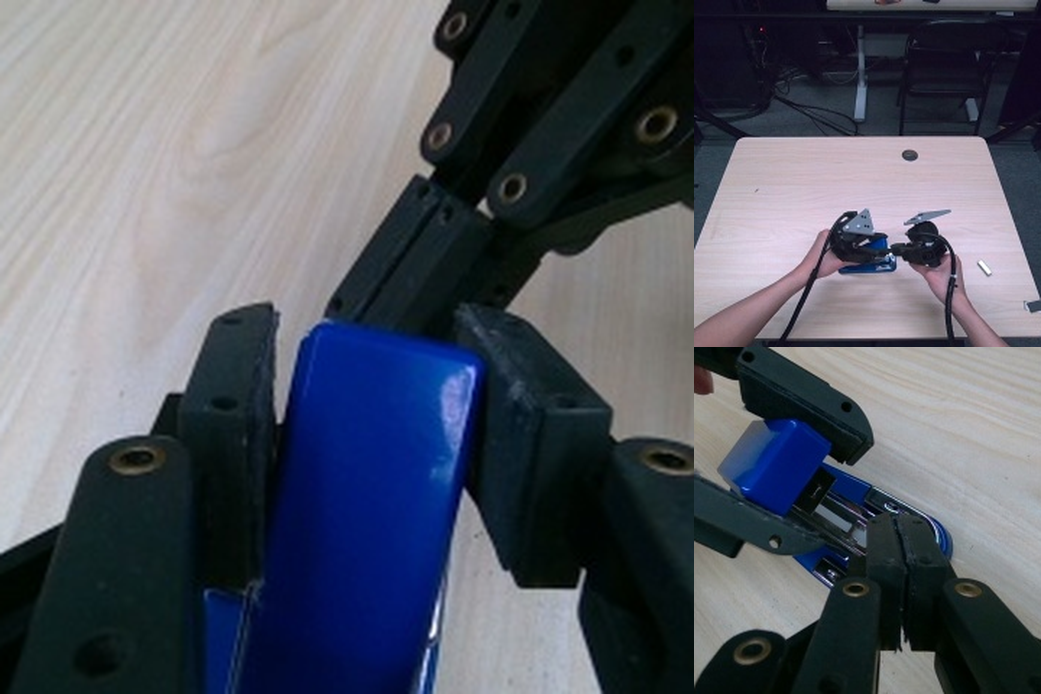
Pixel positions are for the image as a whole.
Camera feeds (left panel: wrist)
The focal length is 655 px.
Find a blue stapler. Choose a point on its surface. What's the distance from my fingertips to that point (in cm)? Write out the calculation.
Where the fingertips would meet: pixel (380, 372), depth ≈ 11.2 cm
Blue stapler: pixel (362, 508), depth ≈ 8.0 cm
Forward = object depth - fingertip depth = 8.0 - 11.2 = -3.2 cm
Right of the fingertips ≈ -0.5 cm
Down from the fingertips ≈ 1.6 cm
Straight-line distance = √(forward² + right² + down²) = √((-3.2)² + (-0.5)² + 1.6²) = 3.6 cm
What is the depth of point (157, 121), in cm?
26.2
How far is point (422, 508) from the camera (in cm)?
8.0
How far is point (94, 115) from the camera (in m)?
0.26
